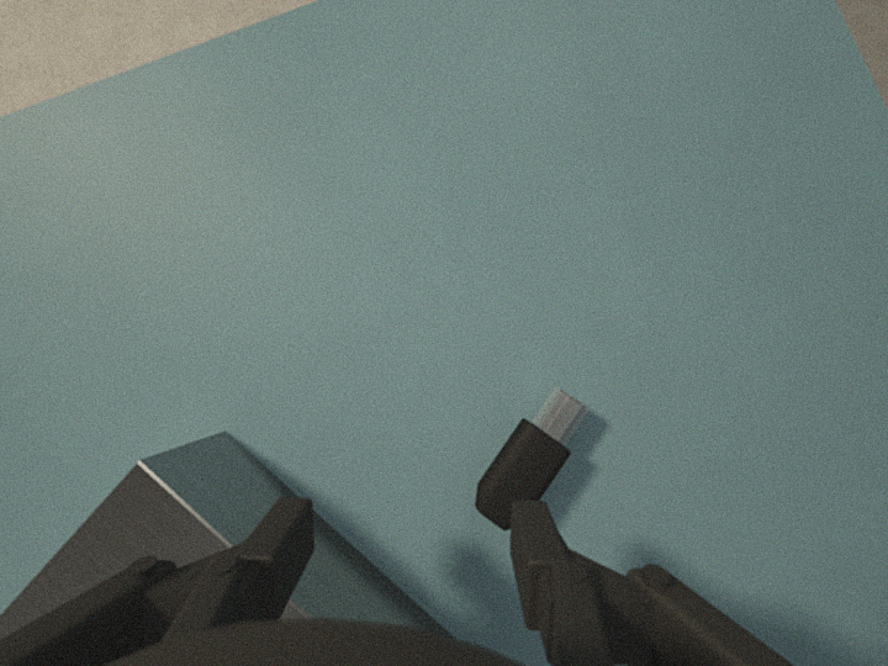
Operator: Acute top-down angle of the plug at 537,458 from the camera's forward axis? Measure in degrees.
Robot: 32
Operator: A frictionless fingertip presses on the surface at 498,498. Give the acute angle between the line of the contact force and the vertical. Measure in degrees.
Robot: 2
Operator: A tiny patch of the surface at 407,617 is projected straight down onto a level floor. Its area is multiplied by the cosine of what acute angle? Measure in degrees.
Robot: 90
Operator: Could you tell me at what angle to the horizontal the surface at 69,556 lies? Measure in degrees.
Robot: 0
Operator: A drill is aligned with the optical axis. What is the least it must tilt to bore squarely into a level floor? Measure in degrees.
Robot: 4
